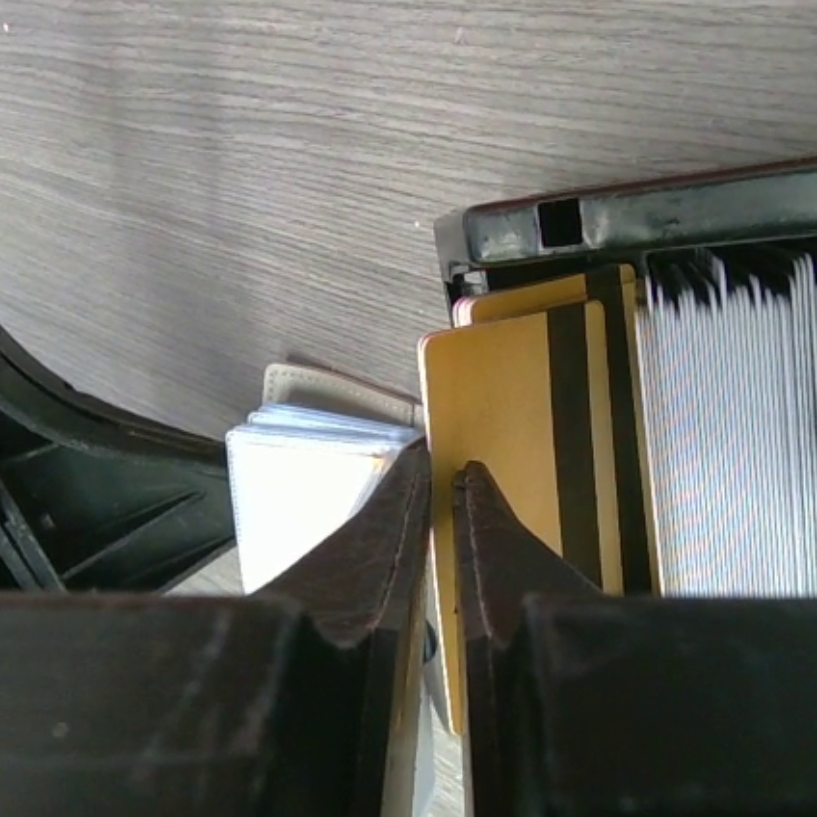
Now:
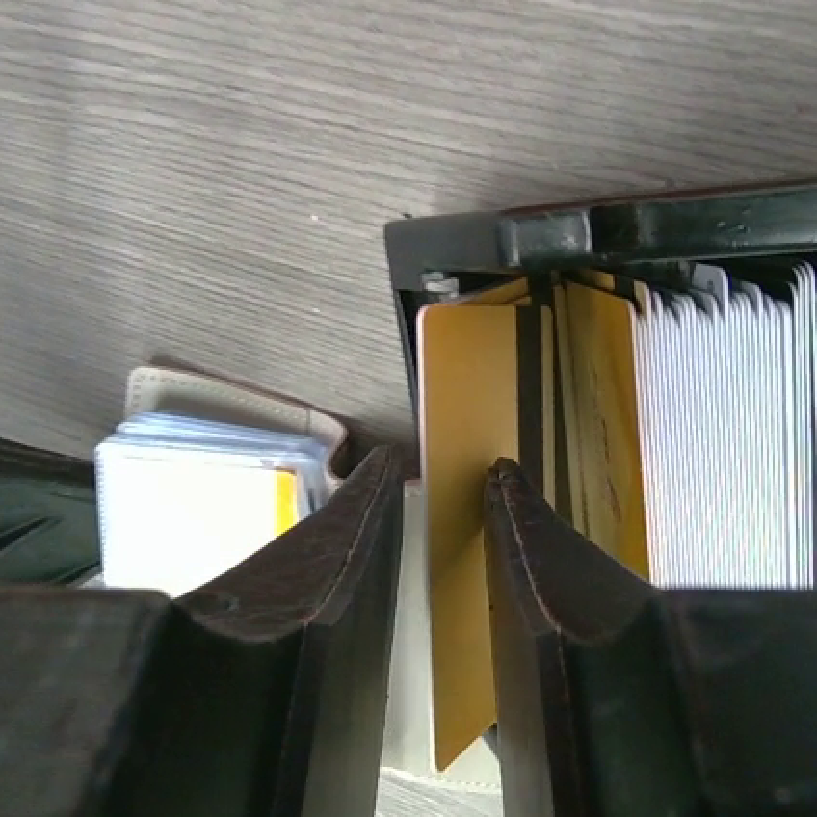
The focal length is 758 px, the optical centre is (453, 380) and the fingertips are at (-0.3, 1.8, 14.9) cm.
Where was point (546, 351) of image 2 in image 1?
[594, 345]
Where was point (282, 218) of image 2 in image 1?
[389, 226]
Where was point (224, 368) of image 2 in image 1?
[347, 365]
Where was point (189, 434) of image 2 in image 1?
[305, 424]
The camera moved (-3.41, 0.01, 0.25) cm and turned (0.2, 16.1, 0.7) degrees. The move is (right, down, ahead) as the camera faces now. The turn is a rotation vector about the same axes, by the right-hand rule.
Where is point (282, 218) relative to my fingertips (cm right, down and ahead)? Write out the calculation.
Same point in image 1: (389, 226)
Lens distortion: small
Without the rotation = (389, 226) rotated by (-0.2, -16.1, -0.7) degrees = (161, 221)
Disparity in x = 161 − 282 = -121 px
Pixels from centre = 161 − 453 = -292 px
Depth = (focal length × move right − pixels from centre × move ahead) ÷ disparity = (758 × (-3.41) − (-292) × 0.25) ÷ (-121) = (-2584.78 − (-73)) ÷ (-121) = -2511.78 ÷ (-121) = 20.8 cm
Right of the camera = (x − centre x) × depth ÷ focal length = (282 − 453) × 20.8 ÷ 758 = -4.7 cm
Down from the camera = (y − centre y) × depth ÷ focal length = (218 − 380) × 20.8 ÷ 758 = -4.4 cm
Offset = (right, down, depth) − fingertips = (-4.7, -4.4, 20.8) − (-0.3, 1.8, 14.9) = (-4.4, -6.2, 5.9) cm
Is that point where the fingertips would close? no
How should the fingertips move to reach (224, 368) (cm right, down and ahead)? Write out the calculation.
Same point in image 1: (347, 365)
Lens distortion: small
Without the rotation = (347, 365) rotated by (-0.2, -16.1, -0.7) degrees = (114, 369)
Disparity in x = 114 − 224 = -110 px
Pixels from centre = 114 − 453 = -339 px
Depth = (focal length × move right − pixels from centre × move ahead) ÷ disparity = (758 × (-3.41) − (-339) × 0.25) ÷ (-110) = (-2584.78 − (-84.75)) ÷ (-110) = -2500.03 ÷ (-110) = 22.7 cm
Right of the camera = (x − centre x) × depth ÷ focal length = (224 − 453) × 22.7 ÷ 758 = -6.9 cm
Down from the camera = (y − centre y) × depth ÷ focal length = (368 − 380) × 22.7 ÷ 758 = -0.4 cm
Offset = (right, down, depth) − fingertips = (-6.9, -0.4, 22.7) − (-0.3, 1.8, 14.9) = (-6.6, -2.2, 7.8) cm
Is that point where the fingertips would close? no
